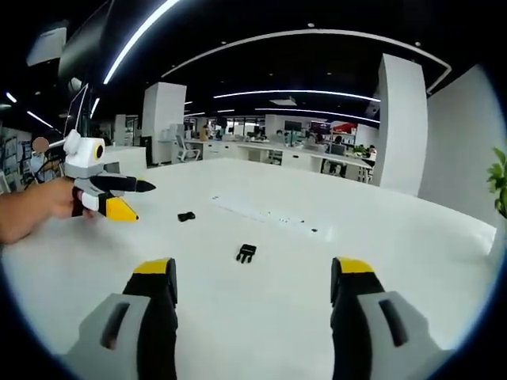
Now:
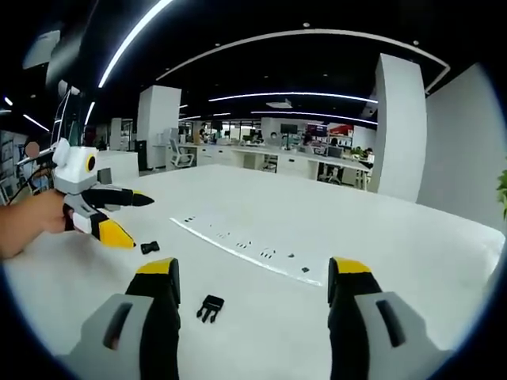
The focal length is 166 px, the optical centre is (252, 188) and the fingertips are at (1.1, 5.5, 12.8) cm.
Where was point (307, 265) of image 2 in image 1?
[315, 227]
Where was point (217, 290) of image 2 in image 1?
[248, 242]
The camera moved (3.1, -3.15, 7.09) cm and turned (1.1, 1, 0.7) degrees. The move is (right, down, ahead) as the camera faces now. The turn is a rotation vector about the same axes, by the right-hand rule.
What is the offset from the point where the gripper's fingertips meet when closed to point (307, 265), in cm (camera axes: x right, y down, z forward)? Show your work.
Match in image 1: (315, 227)
Lens distortion: too large to triangulate
Estimated depth ≈ 20.3 cm
Right of the camera ≈ 7.6 cm
Down from the camera ≈ 10.7 cm
Offset = (right, down, depth) − fingertips = (7.6, 10.7, 20.3) − (1.1, 5.5, 12.8) = (6.5, 5.2, 7.5) cm
Would the fingertips close on that exact spot? no
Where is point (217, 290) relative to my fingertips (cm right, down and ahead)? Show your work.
Match in image 1: (248, 242)
Lens distortion: too large to triangulate
Estimated depth ≈ 15.6 cm
Right of the camera ≈ -3.9 cm
Down from the camera ≈ 11.4 cm
Offset = (right, down, depth) − fingertips = (-3.9, 11.4, 15.6) − (1.1, 5.5, 12.8) = (-5.0, 5.9, 2.8) cm
Would the fingertips close on that exact spot? no
